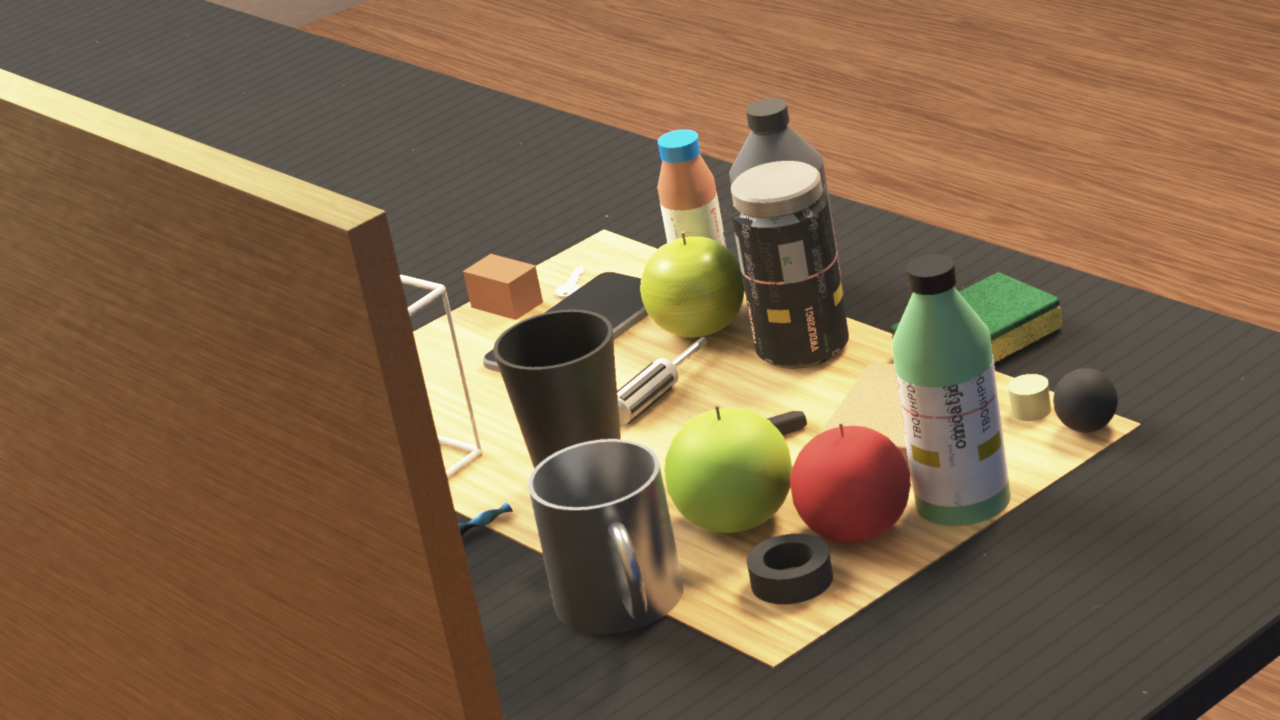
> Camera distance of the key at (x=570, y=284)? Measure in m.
2.34
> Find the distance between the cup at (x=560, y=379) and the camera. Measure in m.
1.99
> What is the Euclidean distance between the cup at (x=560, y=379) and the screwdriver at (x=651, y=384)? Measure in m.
0.17
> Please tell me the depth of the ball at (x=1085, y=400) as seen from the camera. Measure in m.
2.00
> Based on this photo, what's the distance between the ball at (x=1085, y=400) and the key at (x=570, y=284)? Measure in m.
0.50
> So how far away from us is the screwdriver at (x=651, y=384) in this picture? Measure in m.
2.15
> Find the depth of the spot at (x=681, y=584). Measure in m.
1.94
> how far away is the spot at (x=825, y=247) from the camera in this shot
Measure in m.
2.13
